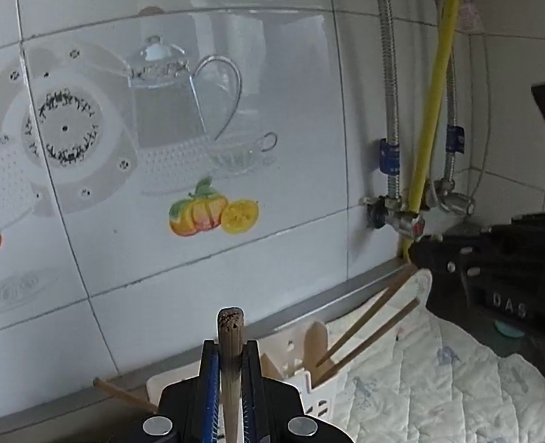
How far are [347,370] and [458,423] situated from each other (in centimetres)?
18.2

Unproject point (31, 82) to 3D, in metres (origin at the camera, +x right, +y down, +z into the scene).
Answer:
(-0.195, -0.122, 0.251)

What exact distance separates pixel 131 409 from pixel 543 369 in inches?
23.43

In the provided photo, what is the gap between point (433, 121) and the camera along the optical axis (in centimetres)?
46.0

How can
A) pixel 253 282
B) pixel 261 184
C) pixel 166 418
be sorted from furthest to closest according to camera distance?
pixel 253 282
pixel 261 184
pixel 166 418

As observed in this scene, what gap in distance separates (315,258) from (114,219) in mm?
256

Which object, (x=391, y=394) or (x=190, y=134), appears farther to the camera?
(x=391, y=394)

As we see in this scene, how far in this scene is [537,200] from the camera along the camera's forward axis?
0.53 m

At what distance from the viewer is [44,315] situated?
0.31 metres

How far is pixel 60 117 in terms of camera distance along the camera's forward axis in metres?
0.27

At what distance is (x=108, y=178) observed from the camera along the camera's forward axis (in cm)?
31.3

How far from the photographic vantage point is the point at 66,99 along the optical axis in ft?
0.89

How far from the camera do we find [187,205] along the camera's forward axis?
363 millimetres

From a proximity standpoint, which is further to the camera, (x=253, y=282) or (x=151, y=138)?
(x=253, y=282)

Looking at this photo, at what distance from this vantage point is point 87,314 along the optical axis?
0.33m

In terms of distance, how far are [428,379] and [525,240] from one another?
36.5 cm

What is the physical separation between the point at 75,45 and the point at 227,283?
0.961 ft

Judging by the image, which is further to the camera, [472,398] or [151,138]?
[472,398]

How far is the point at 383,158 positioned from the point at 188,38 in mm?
276

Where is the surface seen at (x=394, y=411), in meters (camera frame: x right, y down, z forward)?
(0.164, 0.240, 0.424)

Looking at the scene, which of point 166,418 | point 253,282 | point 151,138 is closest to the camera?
point 166,418

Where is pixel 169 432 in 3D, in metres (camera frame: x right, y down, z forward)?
(-0.022, 0.046, 0.071)

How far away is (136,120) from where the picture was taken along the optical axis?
0.31m
